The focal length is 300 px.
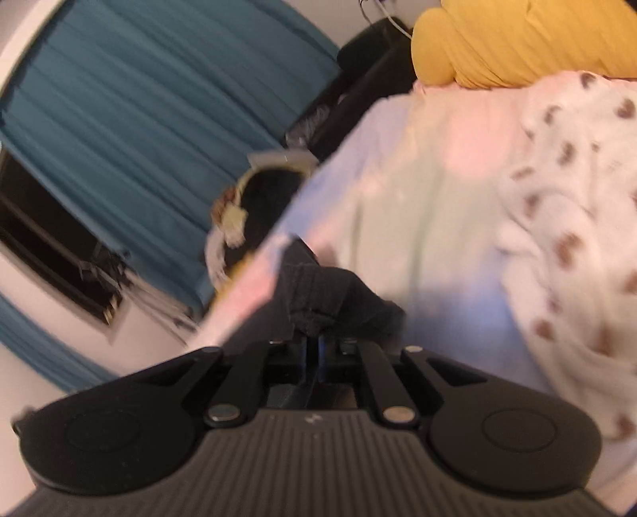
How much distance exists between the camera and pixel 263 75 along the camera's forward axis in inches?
55.67

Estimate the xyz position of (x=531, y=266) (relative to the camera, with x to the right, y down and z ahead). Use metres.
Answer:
(0.172, 0.007, 0.190)

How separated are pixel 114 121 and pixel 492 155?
1709mm

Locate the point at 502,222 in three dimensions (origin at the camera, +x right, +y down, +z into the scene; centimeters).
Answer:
(17.9, -3.3, 24.1)

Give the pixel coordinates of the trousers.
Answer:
[327, 294]

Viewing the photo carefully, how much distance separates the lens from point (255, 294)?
58.3 centimetres

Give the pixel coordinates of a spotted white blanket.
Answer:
(577,238)

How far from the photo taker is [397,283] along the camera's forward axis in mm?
324

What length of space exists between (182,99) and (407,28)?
117.3 cm

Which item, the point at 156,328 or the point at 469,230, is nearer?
the point at 469,230

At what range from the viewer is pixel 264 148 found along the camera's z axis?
155.2cm

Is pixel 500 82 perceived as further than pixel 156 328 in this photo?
No

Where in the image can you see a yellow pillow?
(517, 35)

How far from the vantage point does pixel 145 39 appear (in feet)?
3.598

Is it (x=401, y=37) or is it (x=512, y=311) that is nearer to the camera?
(x=512, y=311)

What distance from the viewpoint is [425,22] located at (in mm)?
491

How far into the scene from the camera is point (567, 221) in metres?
0.151

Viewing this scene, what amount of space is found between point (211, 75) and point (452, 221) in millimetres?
1558

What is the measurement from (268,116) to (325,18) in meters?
0.683

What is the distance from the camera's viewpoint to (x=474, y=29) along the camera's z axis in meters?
0.366
